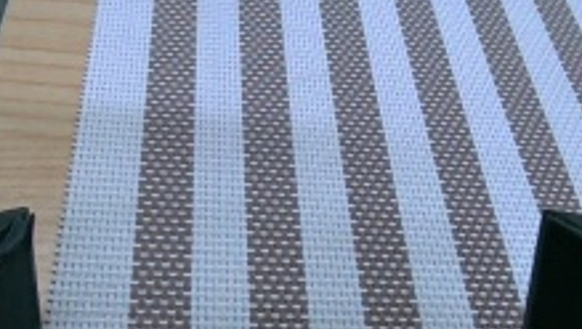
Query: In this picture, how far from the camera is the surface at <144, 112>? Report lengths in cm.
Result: around 13.3 cm
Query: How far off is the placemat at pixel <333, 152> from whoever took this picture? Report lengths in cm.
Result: around 13.7 cm
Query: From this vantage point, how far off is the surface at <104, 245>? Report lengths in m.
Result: around 0.112 m
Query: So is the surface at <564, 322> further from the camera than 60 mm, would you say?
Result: yes
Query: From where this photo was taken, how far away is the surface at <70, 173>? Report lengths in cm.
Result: around 12.0 cm
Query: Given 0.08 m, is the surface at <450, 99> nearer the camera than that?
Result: no
